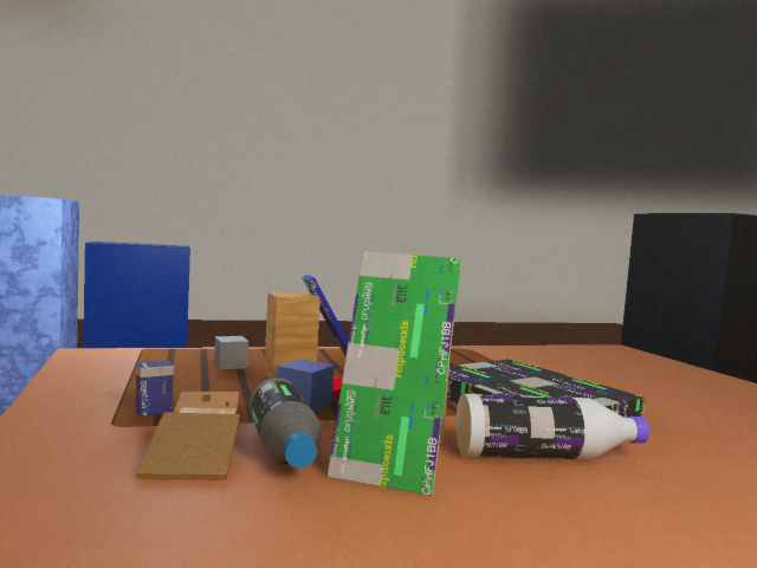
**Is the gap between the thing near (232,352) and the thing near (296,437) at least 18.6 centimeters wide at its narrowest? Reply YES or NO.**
YES.

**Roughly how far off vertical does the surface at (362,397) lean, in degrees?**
Approx. 18°.

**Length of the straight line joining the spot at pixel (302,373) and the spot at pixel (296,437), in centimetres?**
Approx. 21.6 centimeters.

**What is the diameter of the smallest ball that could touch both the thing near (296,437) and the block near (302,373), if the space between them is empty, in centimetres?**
Approx. 5.0 centimeters.

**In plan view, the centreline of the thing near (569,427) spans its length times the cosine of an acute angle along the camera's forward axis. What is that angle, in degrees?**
Approx. 84°.

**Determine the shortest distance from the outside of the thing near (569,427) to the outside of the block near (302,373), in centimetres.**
Approx. 19.2 centimeters.

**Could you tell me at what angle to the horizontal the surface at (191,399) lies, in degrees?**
Approx. 0°.

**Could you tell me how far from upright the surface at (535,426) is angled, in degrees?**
Approx. 19°.

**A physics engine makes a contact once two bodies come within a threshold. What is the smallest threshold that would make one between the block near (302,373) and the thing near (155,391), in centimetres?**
Approx. 13.1 centimeters.

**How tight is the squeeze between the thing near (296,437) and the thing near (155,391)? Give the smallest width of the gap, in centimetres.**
Approx. 11.1 centimeters.

